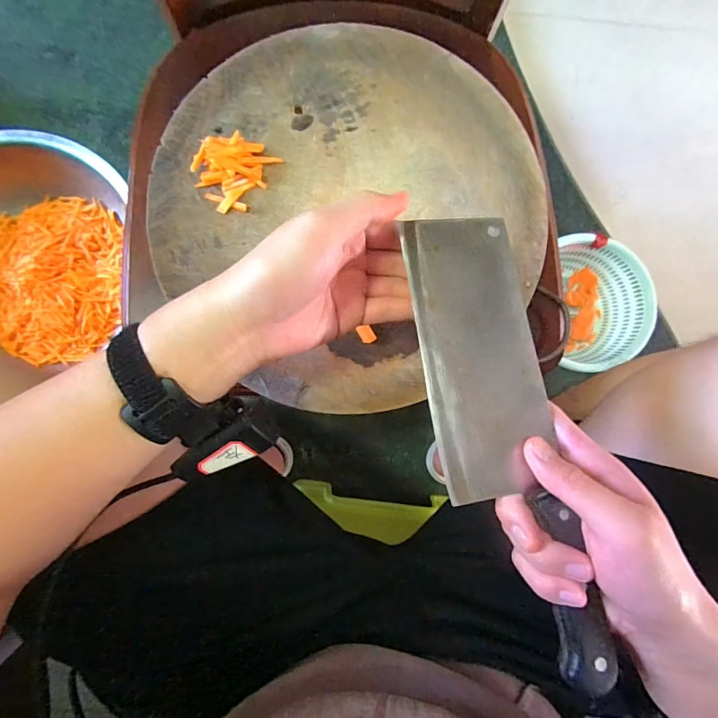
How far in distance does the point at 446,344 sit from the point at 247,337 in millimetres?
122

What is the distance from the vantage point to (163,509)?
337 millimetres

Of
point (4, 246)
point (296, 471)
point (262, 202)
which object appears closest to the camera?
point (262, 202)

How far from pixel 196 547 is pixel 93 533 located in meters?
0.10

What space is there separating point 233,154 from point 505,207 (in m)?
0.24

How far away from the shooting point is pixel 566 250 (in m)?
0.78

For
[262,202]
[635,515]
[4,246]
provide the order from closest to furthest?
1. [635,515]
2. [262,202]
3. [4,246]

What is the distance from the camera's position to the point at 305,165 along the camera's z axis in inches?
13.63

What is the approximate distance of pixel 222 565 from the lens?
1.160 feet

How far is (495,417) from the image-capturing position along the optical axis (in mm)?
245

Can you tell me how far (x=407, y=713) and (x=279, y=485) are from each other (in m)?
0.24

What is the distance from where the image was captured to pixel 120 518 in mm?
292

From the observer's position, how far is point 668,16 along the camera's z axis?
0.97 meters

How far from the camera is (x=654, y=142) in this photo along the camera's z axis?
1.02m

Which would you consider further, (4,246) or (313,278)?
(4,246)

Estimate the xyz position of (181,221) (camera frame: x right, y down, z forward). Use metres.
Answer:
(-0.153, -0.119, 0.338)

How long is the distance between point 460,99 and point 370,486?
0.66 metres

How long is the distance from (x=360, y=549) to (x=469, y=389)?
26.5 cm

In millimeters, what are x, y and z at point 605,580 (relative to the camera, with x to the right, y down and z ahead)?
(132, 119, 212)

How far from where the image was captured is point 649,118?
1.00 m

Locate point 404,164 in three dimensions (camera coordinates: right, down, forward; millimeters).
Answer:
(40, -171, 346)

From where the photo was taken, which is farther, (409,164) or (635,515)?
(409,164)

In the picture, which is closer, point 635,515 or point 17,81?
point 635,515
